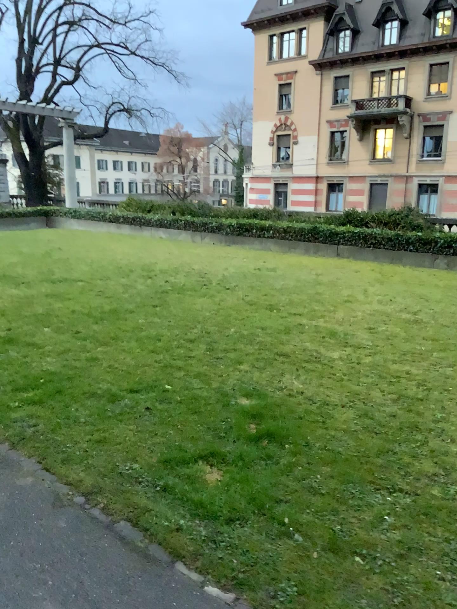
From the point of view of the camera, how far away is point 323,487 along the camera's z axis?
2.57 meters

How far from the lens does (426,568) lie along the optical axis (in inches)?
78.8

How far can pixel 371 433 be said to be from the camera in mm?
3127

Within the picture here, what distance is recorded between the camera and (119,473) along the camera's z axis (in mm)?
2701

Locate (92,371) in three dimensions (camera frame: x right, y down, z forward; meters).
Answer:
(-1.11, 0.60, 4.16)

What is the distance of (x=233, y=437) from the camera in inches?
121

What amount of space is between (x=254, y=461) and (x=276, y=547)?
68 cm

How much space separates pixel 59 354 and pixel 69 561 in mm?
2663

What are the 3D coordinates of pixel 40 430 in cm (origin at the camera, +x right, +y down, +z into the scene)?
(-118, 84, 319)

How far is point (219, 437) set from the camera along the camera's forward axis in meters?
3.08

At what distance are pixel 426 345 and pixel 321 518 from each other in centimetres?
297

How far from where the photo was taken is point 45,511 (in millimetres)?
2402

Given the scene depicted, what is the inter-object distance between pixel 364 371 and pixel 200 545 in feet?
7.84

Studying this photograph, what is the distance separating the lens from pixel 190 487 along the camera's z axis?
2.57 m

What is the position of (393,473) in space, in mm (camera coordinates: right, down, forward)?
(879, 935, 2695)

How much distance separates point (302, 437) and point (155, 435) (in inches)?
35.5

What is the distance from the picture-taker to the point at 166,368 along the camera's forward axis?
4238 mm
